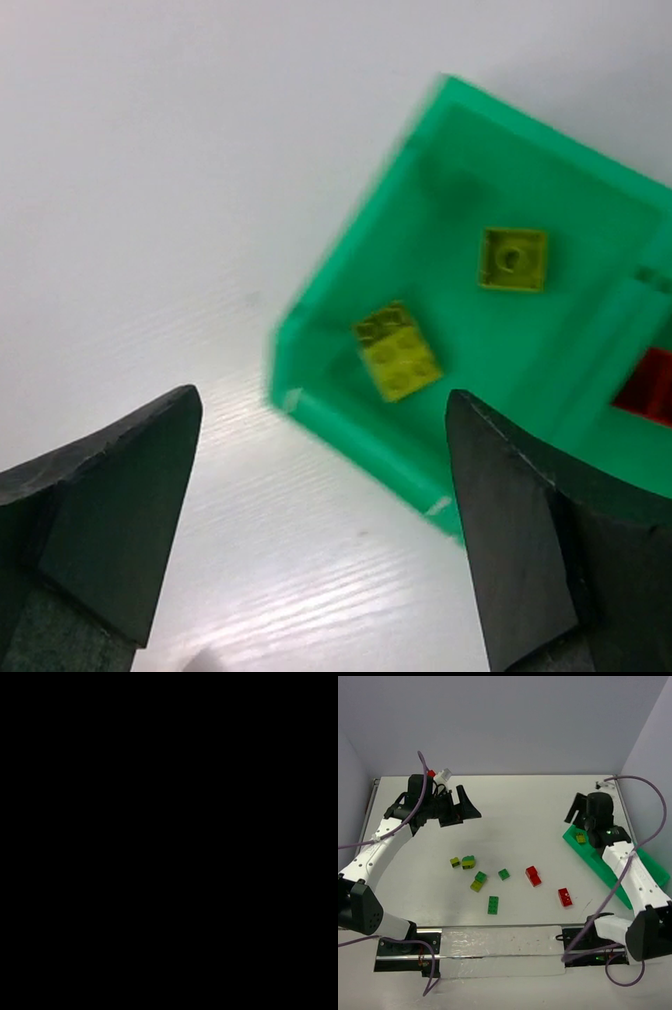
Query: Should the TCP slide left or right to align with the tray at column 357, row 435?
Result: right
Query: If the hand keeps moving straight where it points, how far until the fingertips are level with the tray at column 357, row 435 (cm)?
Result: 5.2
